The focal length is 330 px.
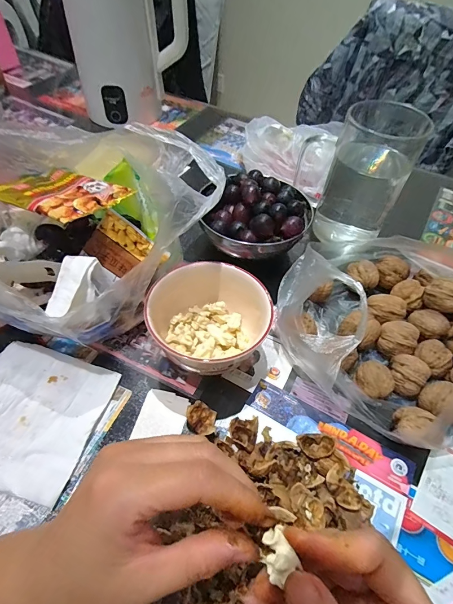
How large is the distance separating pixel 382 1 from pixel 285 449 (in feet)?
3.586

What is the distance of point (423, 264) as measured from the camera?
1.316ft

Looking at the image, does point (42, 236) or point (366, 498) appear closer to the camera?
point (366, 498)

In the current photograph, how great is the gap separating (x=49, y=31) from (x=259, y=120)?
703 millimetres

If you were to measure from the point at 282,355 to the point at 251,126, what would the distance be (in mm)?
384

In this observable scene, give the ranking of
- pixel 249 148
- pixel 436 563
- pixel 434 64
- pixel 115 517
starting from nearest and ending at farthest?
pixel 115 517, pixel 436 563, pixel 249 148, pixel 434 64

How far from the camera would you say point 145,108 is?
24.82 inches

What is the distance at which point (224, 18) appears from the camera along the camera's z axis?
1.684m

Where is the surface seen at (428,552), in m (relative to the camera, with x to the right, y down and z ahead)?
(0.156, 0.193, 0.246)

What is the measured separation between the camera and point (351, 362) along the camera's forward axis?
12.75 inches

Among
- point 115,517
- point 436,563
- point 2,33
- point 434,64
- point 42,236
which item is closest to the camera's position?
point 115,517

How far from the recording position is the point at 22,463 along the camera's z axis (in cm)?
26.5

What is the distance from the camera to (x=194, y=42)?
96.5 centimetres

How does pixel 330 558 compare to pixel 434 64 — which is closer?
pixel 330 558

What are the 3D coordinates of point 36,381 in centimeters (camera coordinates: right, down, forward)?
(-17.6, 7.5, 30.1)

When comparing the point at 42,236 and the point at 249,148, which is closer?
the point at 42,236

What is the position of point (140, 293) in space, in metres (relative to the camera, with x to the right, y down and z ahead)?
(-0.077, -0.006, 0.300)

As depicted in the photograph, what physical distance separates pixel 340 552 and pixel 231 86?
82.96 inches

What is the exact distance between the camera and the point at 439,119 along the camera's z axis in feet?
3.123

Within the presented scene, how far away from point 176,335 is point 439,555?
0.280 m

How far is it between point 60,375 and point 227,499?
0.236 meters

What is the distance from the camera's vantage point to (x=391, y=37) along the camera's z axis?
898 millimetres

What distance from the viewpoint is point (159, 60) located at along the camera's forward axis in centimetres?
60.8
